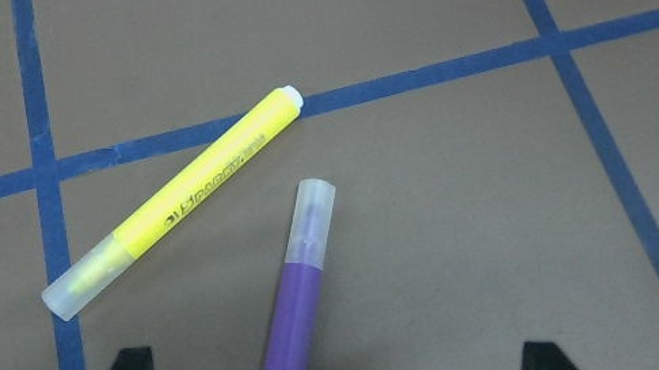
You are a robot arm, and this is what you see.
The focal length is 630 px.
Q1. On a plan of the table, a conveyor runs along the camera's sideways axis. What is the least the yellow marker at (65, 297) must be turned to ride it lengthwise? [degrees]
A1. 44 deg

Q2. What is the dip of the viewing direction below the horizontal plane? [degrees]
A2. 73 deg

